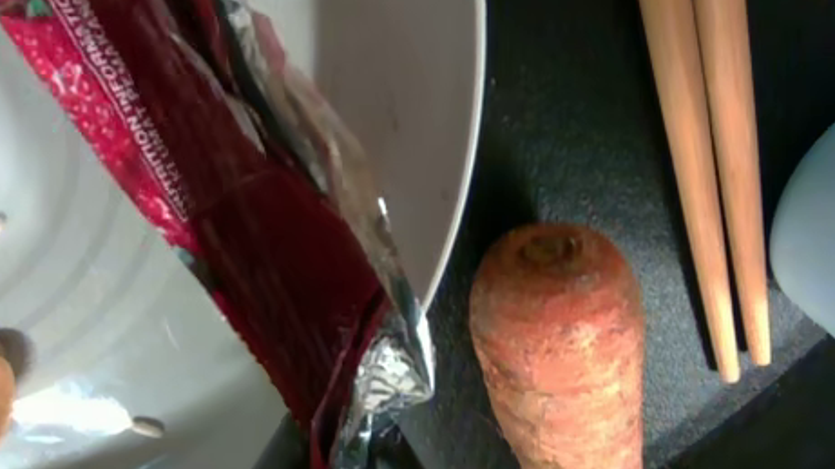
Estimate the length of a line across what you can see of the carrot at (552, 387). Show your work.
Physical size ~ 2.6 cm
Opposite edges: (485, 389), (641, 386)
Size in pixels = sqrt((641 - 485)**2 + (389 - 386)**2) = 156 px
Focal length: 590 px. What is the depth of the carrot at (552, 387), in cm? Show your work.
Depth = focal length * physical size / size in pixels = 590 * 2.6 / 156 = 9.8 cm
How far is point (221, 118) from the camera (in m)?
0.07
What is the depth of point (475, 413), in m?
0.14
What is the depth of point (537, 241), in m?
0.10
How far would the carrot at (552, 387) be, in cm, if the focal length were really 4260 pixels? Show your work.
Depth = focal length * physical size / size in pixels = 4260 * 2.6 / 156 = 71.0 cm
